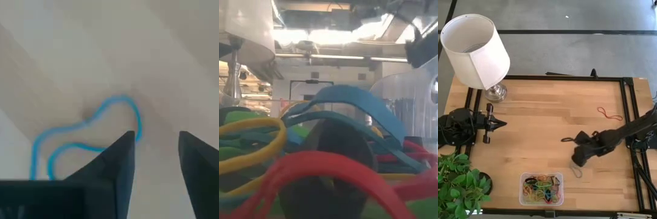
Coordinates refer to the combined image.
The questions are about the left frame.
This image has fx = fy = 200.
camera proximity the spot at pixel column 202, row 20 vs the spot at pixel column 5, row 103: spot at pixel column 202, row 20
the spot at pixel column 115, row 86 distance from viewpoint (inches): 6.1
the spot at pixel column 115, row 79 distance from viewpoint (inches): 6.1
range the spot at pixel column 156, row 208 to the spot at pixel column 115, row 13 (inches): 6.1
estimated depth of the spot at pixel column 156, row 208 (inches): 6.0
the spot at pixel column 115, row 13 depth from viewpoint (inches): 6.0
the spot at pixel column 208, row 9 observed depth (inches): 5.3
